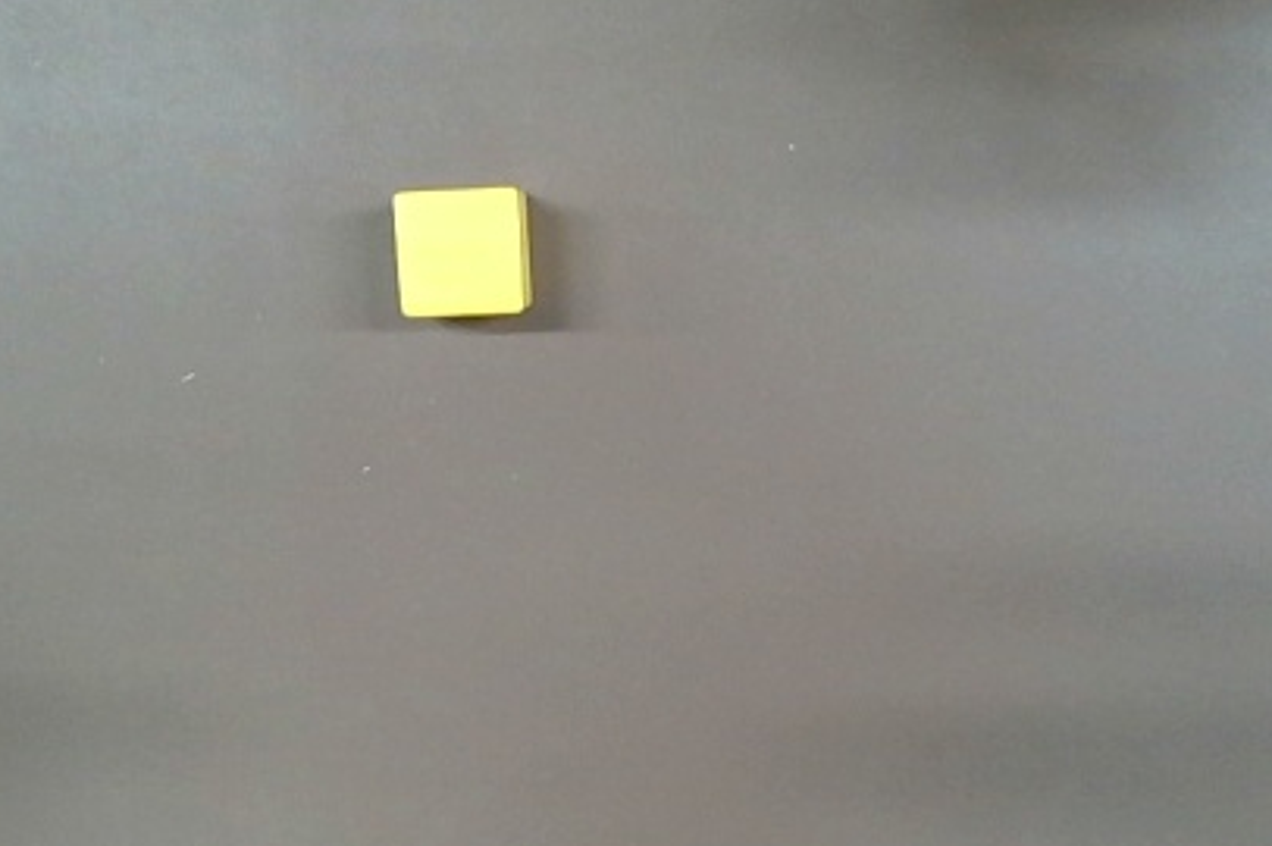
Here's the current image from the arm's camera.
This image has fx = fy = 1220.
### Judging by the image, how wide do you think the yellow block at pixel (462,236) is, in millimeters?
Roughly 51 millimeters.

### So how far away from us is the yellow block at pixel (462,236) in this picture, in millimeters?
Roughly 479 millimeters.

